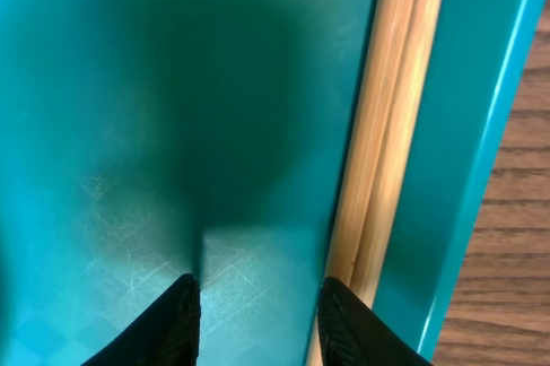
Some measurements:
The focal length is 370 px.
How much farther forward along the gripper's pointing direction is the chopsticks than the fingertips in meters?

0.011 metres.

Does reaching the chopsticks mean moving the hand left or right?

Right.

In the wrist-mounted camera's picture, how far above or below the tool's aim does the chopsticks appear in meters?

Up by 0.042 metres.

